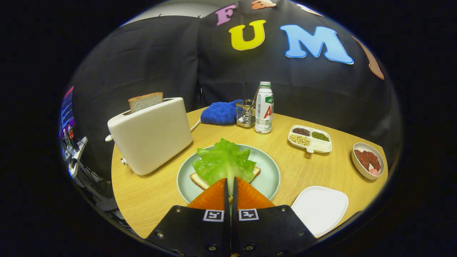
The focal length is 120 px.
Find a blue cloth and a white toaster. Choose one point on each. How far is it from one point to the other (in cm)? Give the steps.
Blue cloth: at (219, 113), depth ≈ 49.2 cm
White toaster: at (151, 135), depth ≈ 22.6 cm
Gap across the image ≈ 16.8 cm
Depth gap = 49.2 - 22.6 = 26.6 cm
Distance = √(gap across the image² + depth gap²) = √(16.8² + 26.6²) = 31.5 cm
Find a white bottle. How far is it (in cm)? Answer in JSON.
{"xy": [265, 100], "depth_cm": 35.9}
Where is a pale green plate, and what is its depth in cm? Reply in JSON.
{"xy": [265, 182], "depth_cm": 21.0}
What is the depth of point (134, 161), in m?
0.19
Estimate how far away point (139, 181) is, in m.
0.20
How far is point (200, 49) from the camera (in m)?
0.83
